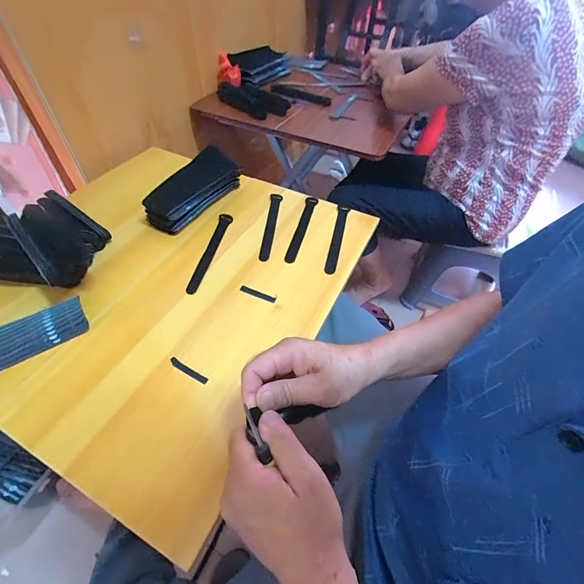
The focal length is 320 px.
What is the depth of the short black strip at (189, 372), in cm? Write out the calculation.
Opposite edges: (170, 359), (207, 383)
Real span ≈ 5.8 cm
Span in the image = sqrt((207 - 170)^2 + (383 - 359)^2) = 44 px
Distance from the camera = focal length * real span / span in the image = 320 * 5.8 / 44 = 42.2 cm
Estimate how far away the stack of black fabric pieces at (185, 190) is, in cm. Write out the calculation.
Opposite edges: (151, 224), (232, 160)
Real span ≈ 20.5 cm
Span in the image = sqrt((232 - 151)^2 + (224 - 160)^2) = 103 px
Distance from the camera = focal length * real span / span in the image = 320 * 20.5 / 103 = 63.7 cm
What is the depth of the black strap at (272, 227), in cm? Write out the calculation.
Opposite edges: (277, 194), (263, 261)
Real span ≈ 13.4 cm
Span in the image = sqrt((277 - 263)^2 + (261 - 194)^2) = 68 px
Distance from the camera = focal length * real span / span in the image = 320 * 13.4 / 68 = 63.1 cm
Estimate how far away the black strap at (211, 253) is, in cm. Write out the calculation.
Opposite edges: (227, 214), (188, 294)
Real span ≈ 15.6 cm
Span in the image = sqrt((227 - 188)^2 + (294 - 214)^2) = 89 px
Distance from the camera = focal length * real span / span in the image = 320 * 15.6 / 89 = 56.1 cm
